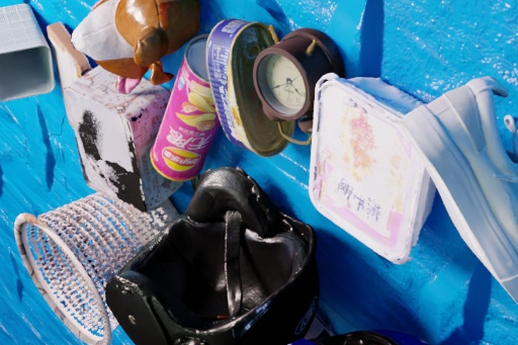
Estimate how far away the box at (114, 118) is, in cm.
129.2
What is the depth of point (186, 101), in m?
1.063
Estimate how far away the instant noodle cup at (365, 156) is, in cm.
89.6
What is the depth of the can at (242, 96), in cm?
98.5
